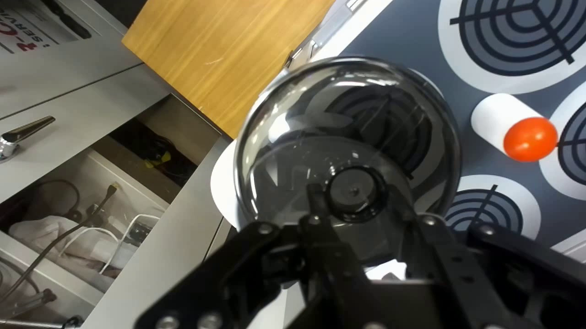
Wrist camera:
Along the camera's viewing axis, the spot at column 362, row 212 is 164 millimeters out.
Seen from the camera, the spot at column 253, row 312 lies at a depth of 110 millimeters.
The distance of the spot at column 512, row 35 from the spot at column 413, row 54 is about 62 millimeters.
The depth offset of the spot at column 88, row 196 relative to the spot at column 512, row 35 is 516 millimeters.
The camera is separated from the spot at column 206, row 29 by 719 millimeters.
